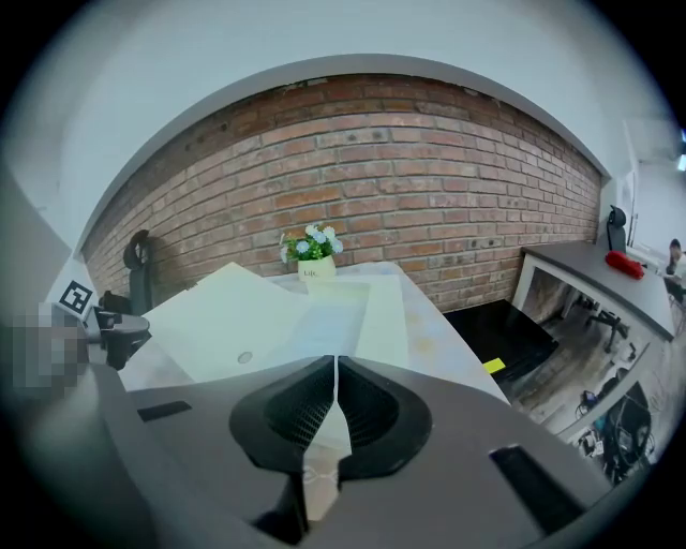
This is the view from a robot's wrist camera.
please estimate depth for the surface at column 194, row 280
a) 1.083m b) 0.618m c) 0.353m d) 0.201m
b
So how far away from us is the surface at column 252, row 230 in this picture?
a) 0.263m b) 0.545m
b
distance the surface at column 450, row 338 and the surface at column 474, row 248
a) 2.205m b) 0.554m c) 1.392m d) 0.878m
b
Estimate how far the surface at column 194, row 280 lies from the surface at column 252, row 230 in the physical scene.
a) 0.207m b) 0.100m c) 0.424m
c
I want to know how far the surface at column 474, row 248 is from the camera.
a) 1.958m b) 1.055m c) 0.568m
c
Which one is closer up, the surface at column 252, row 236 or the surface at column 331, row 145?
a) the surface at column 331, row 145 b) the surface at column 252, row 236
a
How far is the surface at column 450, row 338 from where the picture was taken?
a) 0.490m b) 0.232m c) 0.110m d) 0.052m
b
